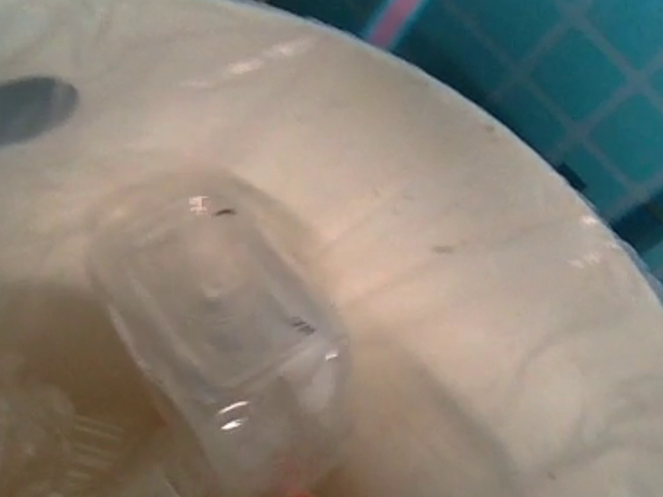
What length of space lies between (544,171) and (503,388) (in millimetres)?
86

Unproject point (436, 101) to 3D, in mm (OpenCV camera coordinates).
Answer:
(32, -45, 217)

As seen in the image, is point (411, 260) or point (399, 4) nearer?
point (411, 260)

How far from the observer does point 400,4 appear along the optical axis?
32.5 cm

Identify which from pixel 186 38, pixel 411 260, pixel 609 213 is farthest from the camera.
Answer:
pixel 609 213

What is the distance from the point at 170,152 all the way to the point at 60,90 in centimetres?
4.3

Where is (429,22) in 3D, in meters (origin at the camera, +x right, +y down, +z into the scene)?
(0.045, -0.102, 0.322)

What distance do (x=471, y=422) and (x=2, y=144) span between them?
0.609ft

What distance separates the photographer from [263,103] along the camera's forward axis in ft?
0.72

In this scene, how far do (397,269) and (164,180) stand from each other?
9.1 centimetres

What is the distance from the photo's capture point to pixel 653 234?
310 mm

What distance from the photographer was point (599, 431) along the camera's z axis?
22.5 cm

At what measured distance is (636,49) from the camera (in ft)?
0.90

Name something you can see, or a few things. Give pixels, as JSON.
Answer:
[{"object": "clear crushed bottle", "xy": [224, 341]}]

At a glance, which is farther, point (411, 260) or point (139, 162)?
point (411, 260)

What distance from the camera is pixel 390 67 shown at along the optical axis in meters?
0.21

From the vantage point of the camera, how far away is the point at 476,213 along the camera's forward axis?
0.783 feet

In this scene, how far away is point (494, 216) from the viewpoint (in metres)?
0.24
